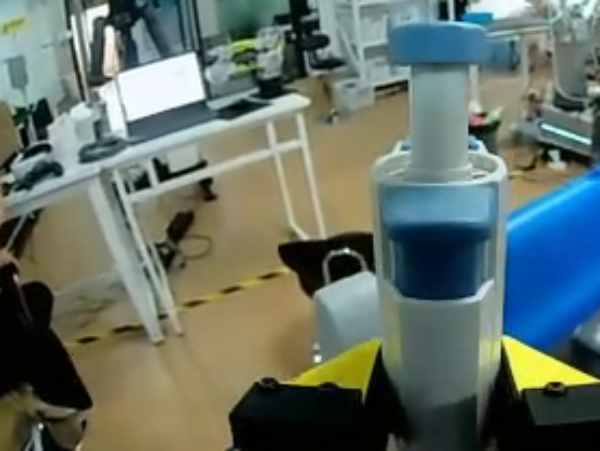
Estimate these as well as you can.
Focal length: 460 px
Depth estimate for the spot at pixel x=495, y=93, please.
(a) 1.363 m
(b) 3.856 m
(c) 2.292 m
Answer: (b) 3.856 m
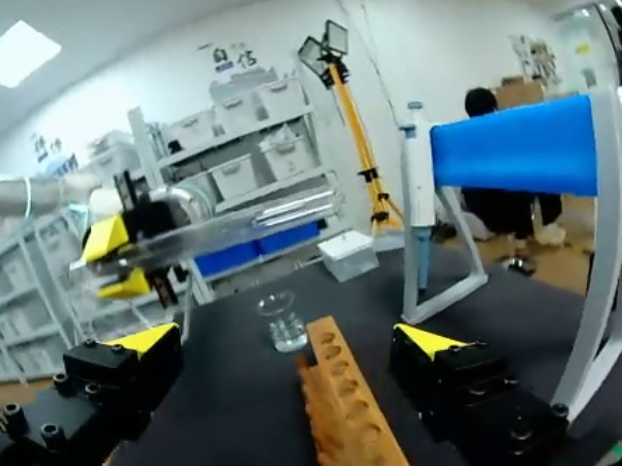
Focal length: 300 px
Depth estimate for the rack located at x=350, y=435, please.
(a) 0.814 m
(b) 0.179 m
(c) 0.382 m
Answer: (b) 0.179 m
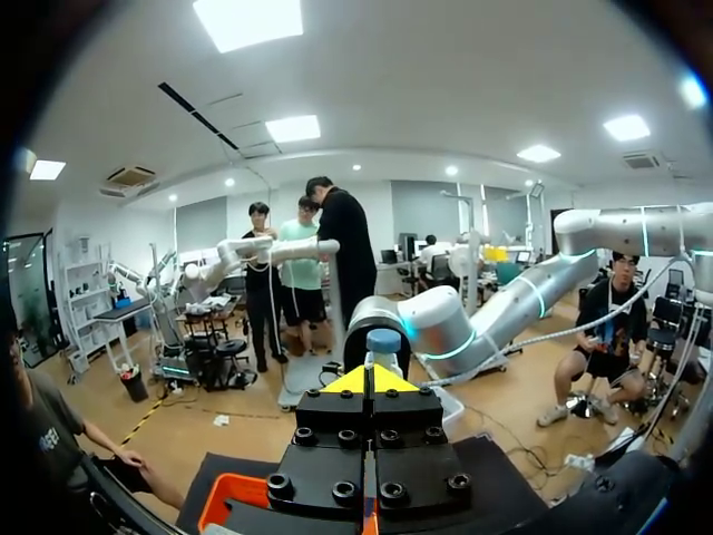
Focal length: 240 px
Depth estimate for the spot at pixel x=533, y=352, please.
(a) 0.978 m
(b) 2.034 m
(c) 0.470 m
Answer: (b) 2.034 m
